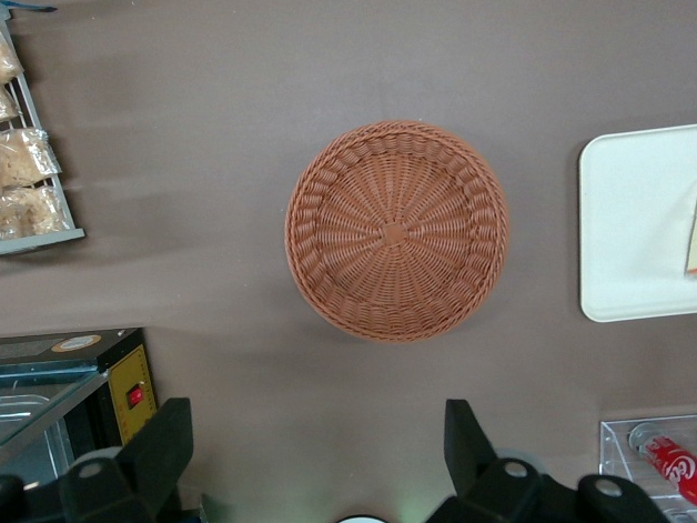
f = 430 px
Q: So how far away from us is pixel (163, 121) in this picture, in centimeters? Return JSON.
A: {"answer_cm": 60.1}
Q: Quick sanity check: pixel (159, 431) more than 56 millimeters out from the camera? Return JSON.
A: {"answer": true}
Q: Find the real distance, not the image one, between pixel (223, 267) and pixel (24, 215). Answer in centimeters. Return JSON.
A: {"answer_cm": 26.8}
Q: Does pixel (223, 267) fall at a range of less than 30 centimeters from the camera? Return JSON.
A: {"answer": false}
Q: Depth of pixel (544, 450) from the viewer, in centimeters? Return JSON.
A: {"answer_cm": 67.6}
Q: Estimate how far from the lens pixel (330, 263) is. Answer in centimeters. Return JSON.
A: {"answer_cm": 61.5}
